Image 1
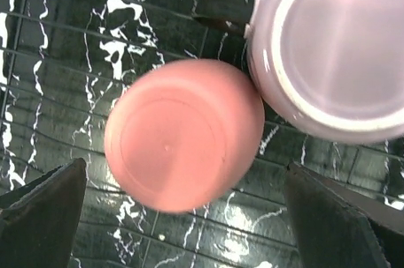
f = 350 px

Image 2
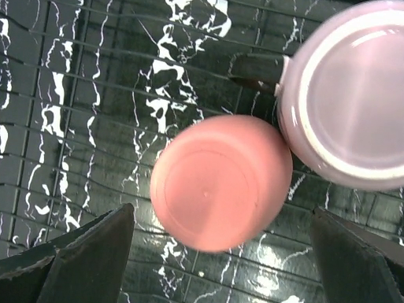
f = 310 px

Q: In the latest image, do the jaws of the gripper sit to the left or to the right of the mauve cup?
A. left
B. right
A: A.
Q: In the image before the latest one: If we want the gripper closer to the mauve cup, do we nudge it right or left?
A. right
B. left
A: A.
